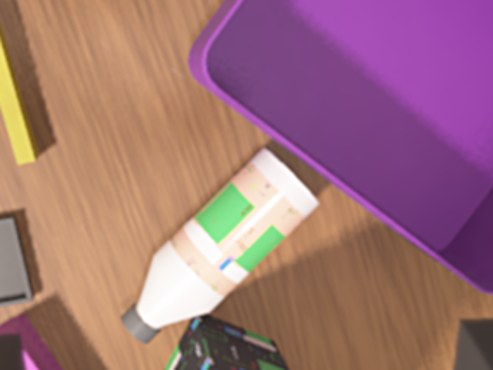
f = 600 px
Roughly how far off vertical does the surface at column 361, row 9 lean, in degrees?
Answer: about 90°
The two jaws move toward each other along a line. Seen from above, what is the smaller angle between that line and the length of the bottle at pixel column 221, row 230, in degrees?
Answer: about 42°
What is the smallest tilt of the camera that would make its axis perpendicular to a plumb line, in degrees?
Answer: about 74°
